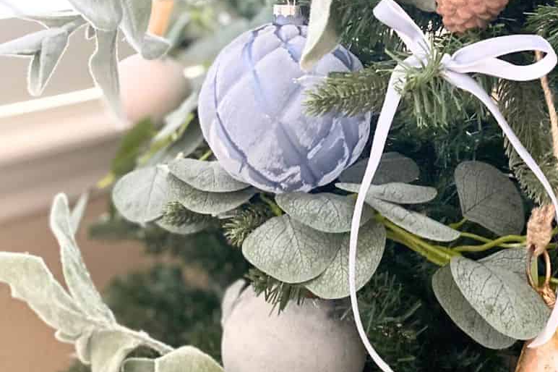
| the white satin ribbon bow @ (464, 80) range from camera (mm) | 481 |
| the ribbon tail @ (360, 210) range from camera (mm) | 511 |
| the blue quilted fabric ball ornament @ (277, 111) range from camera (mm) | 537 |
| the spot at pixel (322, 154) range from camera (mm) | 547 |
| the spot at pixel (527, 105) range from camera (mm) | 526 |
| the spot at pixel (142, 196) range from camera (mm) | 616 |
